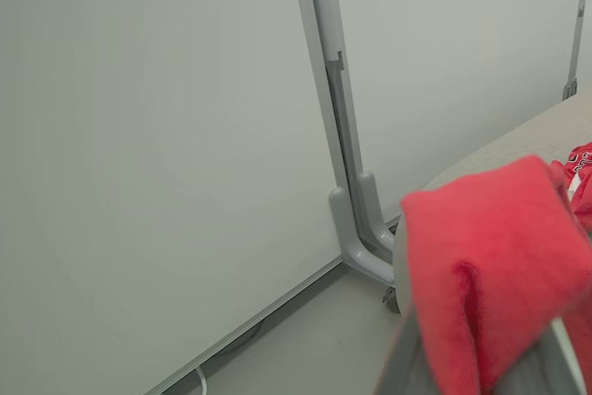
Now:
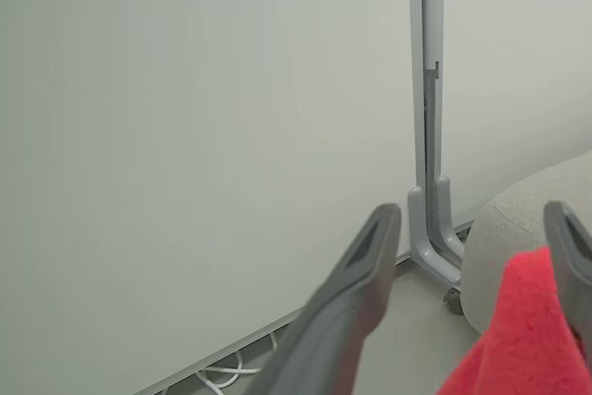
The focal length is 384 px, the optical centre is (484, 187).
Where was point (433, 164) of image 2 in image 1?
[352, 162]
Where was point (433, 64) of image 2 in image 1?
[335, 55]
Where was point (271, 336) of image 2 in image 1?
[197, 372]
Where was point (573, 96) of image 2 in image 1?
[494, 72]
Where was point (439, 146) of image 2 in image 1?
[355, 142]
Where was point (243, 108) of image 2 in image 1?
[106, 133]
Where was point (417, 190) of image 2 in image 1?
[338, 191]
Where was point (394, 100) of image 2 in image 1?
[294, 100]
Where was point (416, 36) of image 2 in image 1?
[309, 26]
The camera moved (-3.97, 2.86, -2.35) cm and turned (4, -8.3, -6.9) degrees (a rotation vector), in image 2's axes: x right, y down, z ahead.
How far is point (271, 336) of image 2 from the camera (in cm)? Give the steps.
Match in image 1: (197, 372)
Lens distortion: too large to triangulate
Depth ≈ 74.6 cm
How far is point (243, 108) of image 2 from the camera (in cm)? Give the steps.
Match in image 1: (106, 133)
Lens distortion: too large to triangulate
Depth ≈ 54.3 cm
